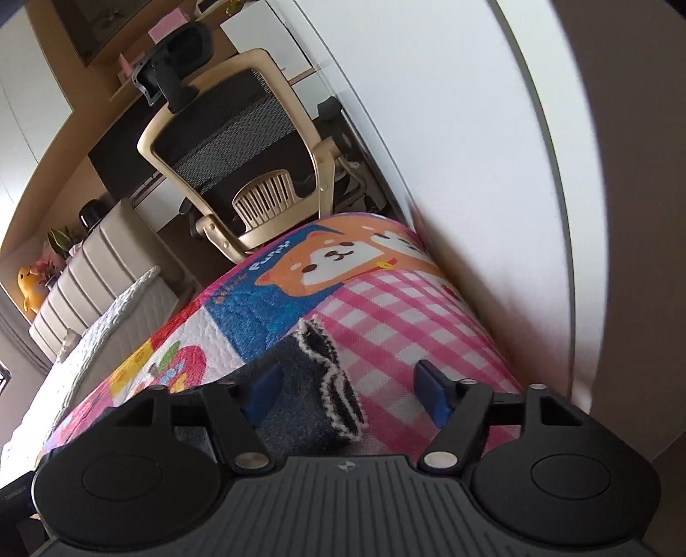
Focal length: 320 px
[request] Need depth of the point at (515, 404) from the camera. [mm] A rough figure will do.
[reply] The camera sees the point at (515, 404) at a depth of 79 mm.
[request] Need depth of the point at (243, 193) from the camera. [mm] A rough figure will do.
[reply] The camera sees the point at (243, 193) at a depth of 841 mm.
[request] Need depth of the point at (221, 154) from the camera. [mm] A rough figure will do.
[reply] The camera sees the point at (221, 154) at a depth of 789 mm.
